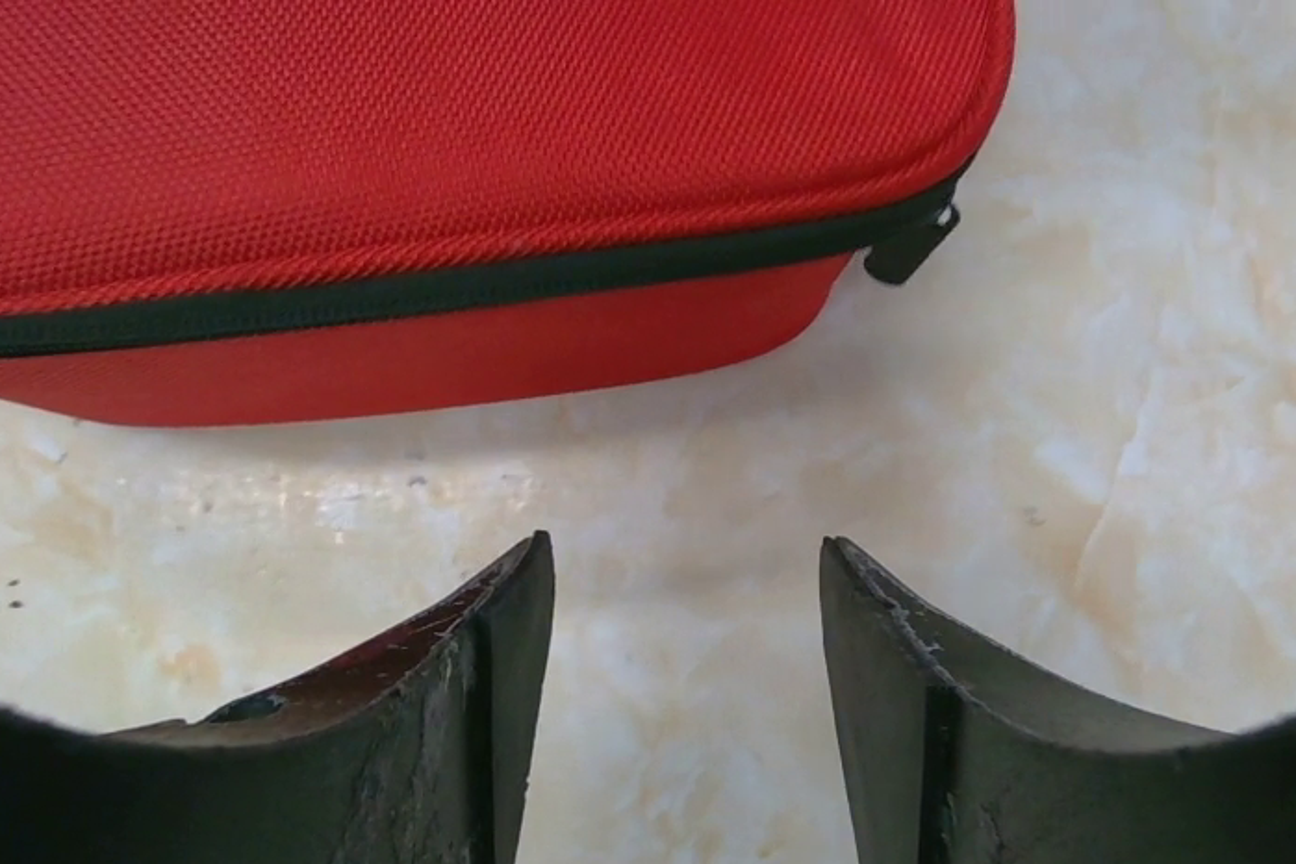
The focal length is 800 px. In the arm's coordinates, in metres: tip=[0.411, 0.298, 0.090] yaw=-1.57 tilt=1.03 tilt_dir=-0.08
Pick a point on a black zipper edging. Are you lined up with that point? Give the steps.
Black zipper edging: pixel (240, 314)
Where the gripper would land, going straight down: (656, 565)
Gap right in the picture ≈ -0.073 m
Gap up in the picture ≈ 0.039 m
Picture right, in the arm's axes = (cos(yaw), sin(yaw)) = (cos(-1.57), sin(-1.57)) = (0.001, -1.000)
Picture up, in the arm's axes = (-sin(yaw), cos(yaw)) = (1.000, 0.001)
Move = gap right × picture right + gap up × picture up = -0.073 × (0.001, -1.000) + 0.039 × (1.000, 0.001) = (0.039, 0.073) m
Goal = tip + move = (0.411, 0.298) + (0.039, 0.073) = (0.450, 0.371) m
Distance to move = √(0.039² + 0.073²) = 0.083 m
Lined up (within 0.02 m)? 0.083 ≥ 0.02, so no
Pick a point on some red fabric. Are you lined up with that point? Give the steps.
Red fabric: pixel (659, 332)
Where the gripper would land, going straight down: (656, 565)
Gap right in the picture ≈ -0.003 m
Gap up in the picture ≈ 0.051 m
Picture right, in the arm's axes = (cos(yaw), sin(yaw)) = (cos(-1.57), sin(-1.57)) = (0.001, -1.000)
Picture up, in the arm's axes = (-sin(yaw), cos(yaw)) = (1.000, 0.001)
Move = gap right × picture right + gap up × picture up = -0.003 × (0.001, -1.000) + 0.051 × (1.000, 0.001) = (0.051, 0.003) m
Goal = tip + move = (0.411, 0.298) + (0.051, 0.003) = (0.462, 0.301) m
Distance to move = √(0.051² + 0.003²) = 0.051 m
Lined up (within 0.02 m)? 0.051 ≥ 0.02, so no
